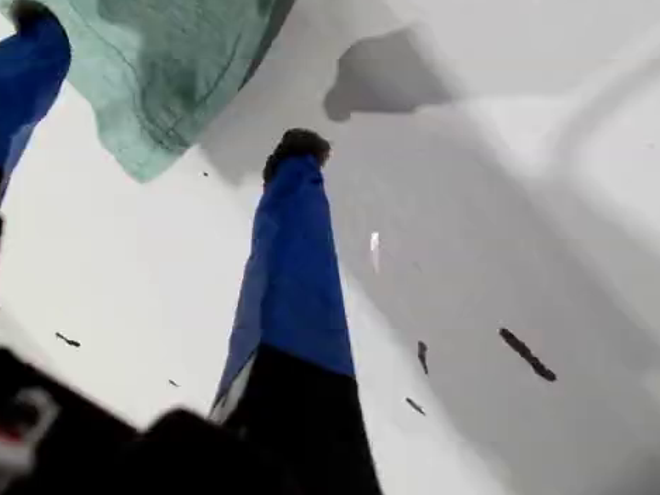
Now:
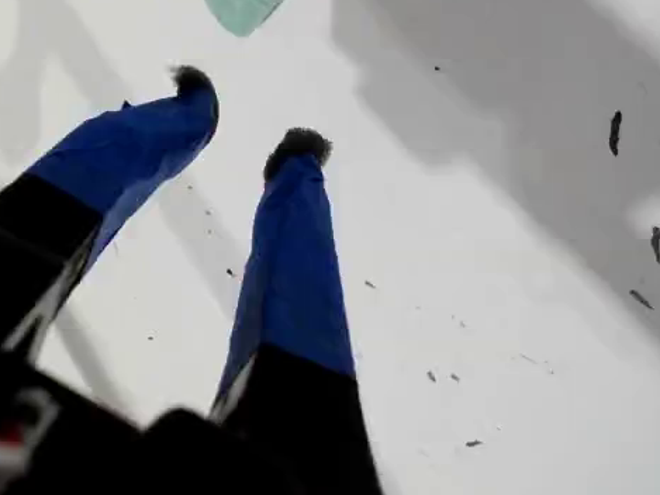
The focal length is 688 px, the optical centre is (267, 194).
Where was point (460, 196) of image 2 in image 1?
[208, 295]
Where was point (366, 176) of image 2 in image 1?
[121, 277]
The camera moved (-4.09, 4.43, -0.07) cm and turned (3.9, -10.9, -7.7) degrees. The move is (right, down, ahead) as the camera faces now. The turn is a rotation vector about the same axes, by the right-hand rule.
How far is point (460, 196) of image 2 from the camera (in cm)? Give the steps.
In image 1: (208, 295)
Lens distortion: small
Without the rotation = (208, 295) rotated by (-3.9, 10.9, 7.7) degrees = (323, 343)
Parallax in y = 343 - 196 = 147 px
Pixels from centre = 343 - 194 = 149 px
Depth = (focal length · move down - pixels from centre · move ahead) / parallax = (688 · 4.43 - 149 · (-0.07)) / 147 = (3047.84 - (-10.43)) / 147 = 3058.27 / 147 = 20.8 cm
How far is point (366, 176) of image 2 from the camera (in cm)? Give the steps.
In image 1: (121, 277)
Lens distortion: small
Without the rotation = (121, 277) rotated by (-3.9, 10.9, 7.7) degrees = (240, 311)
Parallax in y = 311 - 176 = 135 px
Pixels from centre = 311 - 194 = 117 px
Depth = (focal length · move down - pixels from centre · move ahead) / parallax = (688 · 4.43 - 117 · (-0.07)) / 135 = (3047.84 - (-8.19)) / 135 = 3056.03 / 135 = 22.6 cm
